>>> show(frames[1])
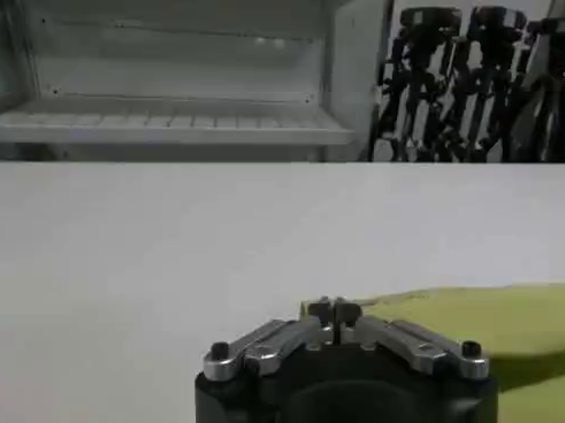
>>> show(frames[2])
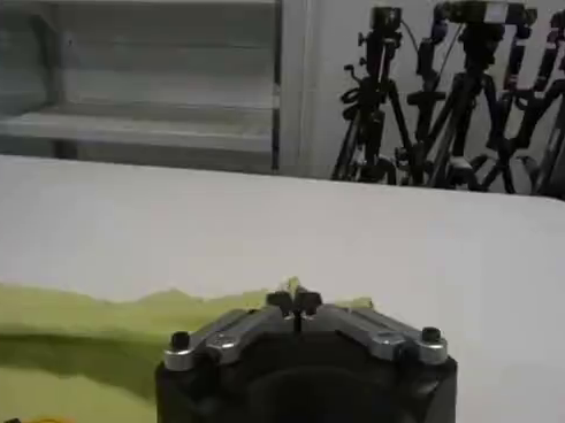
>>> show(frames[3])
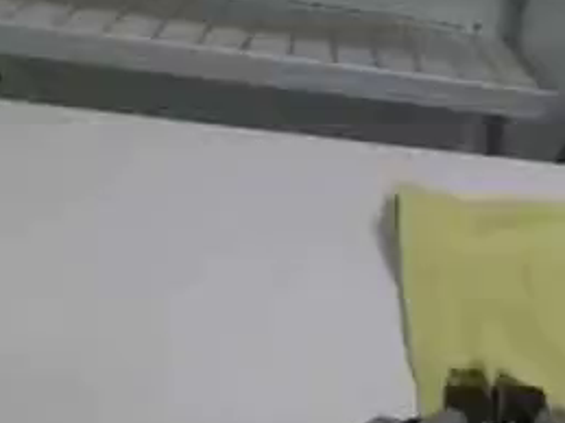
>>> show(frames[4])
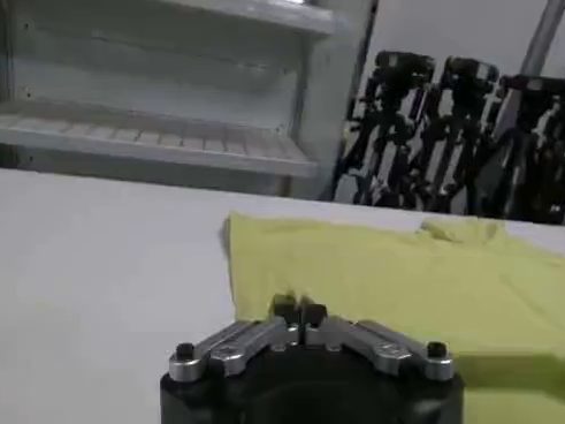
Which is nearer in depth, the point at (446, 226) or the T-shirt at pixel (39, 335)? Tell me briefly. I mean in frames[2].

The T-shirt at pixel (39, 335) is closer to the camera.

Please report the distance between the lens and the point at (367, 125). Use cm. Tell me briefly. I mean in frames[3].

130.3 centimetres or so.

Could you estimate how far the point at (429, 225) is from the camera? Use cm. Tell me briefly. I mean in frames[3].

About 38.2 centimetres.

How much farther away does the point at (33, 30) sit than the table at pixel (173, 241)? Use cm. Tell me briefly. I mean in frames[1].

The gap is 78.7 centimetres.

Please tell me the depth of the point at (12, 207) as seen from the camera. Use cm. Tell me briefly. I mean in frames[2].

It's about 47.4 centimetres away.

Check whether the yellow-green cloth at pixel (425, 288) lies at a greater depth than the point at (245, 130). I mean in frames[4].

No

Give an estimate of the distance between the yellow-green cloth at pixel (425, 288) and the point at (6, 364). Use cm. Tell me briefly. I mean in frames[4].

35.0 centimetres

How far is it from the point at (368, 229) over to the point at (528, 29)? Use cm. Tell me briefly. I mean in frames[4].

I get 166.2 centimetres.

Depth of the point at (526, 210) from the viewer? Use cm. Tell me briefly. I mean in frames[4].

Close to 133.2 centimetres.

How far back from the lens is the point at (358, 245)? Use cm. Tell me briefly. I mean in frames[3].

Its depth is about 37.0 centimetres.

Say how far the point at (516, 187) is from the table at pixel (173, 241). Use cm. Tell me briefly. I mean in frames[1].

About 46.5 centimetres, straight-line.

